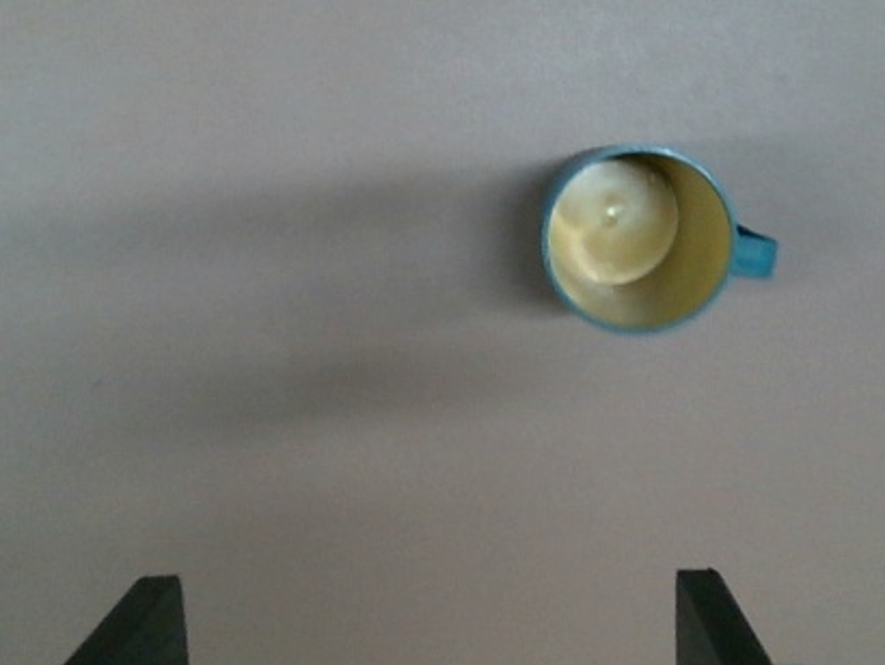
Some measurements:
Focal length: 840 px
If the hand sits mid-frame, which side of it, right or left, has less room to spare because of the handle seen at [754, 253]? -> right
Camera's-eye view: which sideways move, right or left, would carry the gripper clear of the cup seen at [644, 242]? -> left
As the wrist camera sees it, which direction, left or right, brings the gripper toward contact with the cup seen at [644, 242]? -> right
